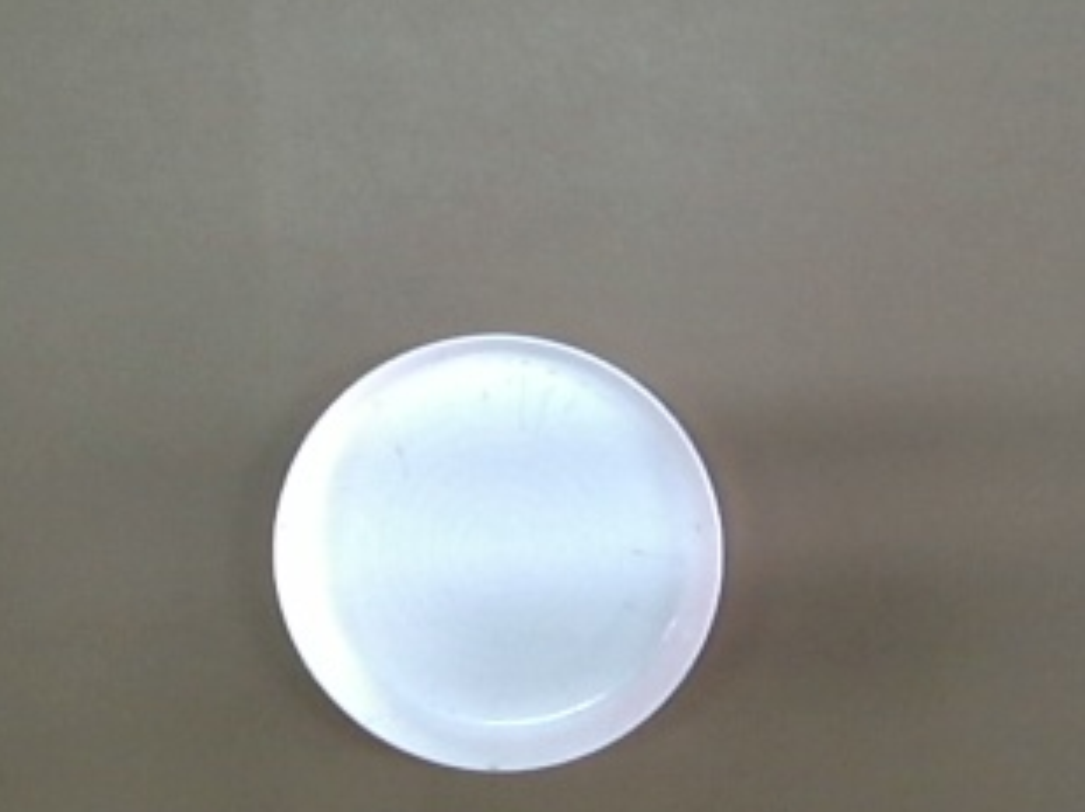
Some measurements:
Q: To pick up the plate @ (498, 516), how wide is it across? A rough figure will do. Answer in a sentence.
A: Width-wise, the plate @ (498, 516) comes in at 18 cm.
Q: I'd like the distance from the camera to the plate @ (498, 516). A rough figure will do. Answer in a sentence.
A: The plate @ (498, 516) is at a depth of 57 cm.
